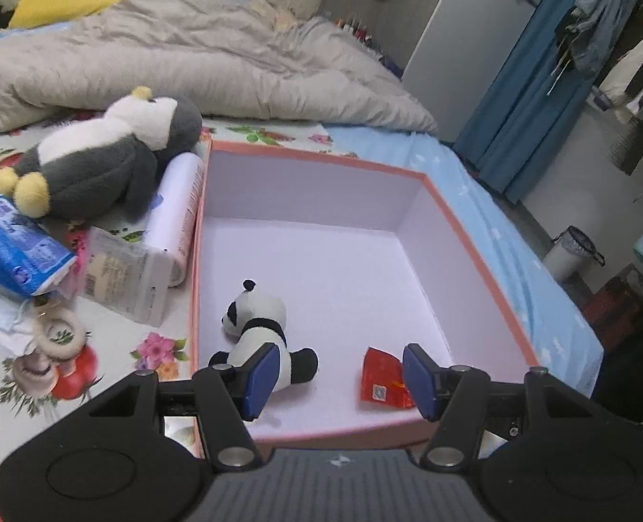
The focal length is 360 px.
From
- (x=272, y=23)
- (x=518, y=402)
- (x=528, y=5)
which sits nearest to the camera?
(x=518, y=402)

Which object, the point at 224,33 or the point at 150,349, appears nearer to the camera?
the point at 150,349

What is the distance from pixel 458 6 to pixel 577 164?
1201 mm

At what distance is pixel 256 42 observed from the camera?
811 millimetres

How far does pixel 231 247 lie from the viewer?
1.473 feet

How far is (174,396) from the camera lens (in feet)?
0.284

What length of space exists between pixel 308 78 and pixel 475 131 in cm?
188.2

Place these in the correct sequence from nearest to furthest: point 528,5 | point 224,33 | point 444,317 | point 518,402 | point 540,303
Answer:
point 518,402
point 444,317
point 540,303
point 224,33
point 528,5

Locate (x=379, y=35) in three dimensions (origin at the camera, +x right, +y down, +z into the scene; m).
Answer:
(0.336, -1.393, 1.855)

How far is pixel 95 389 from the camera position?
0.274 m

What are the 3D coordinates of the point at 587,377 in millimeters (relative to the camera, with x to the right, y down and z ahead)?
(527, 230, 536)

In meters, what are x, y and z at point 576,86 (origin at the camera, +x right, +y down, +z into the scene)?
(1.473, -1.046, 1.500)

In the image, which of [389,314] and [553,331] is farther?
[553,331]

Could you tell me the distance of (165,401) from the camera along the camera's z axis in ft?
0.280

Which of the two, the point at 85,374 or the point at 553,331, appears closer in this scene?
the point at 85,374

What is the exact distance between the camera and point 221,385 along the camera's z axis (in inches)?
3.49

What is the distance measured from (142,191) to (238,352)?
266 mm

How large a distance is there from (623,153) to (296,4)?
1793 millimetres

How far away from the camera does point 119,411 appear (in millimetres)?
75

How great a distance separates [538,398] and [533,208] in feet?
8.188

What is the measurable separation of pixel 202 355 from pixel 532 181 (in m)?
2.358

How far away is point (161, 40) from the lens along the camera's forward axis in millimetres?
713

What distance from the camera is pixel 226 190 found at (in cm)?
44.9
